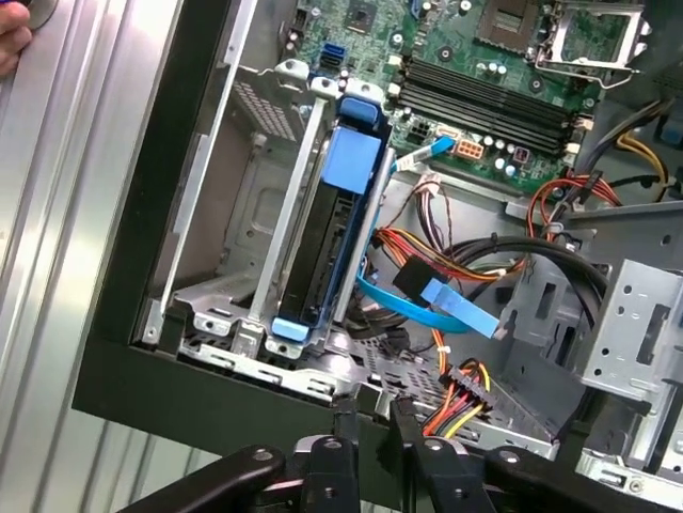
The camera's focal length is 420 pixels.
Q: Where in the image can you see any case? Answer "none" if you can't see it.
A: (151, 214)
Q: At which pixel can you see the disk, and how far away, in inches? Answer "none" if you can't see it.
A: (329, 241), 8 inches
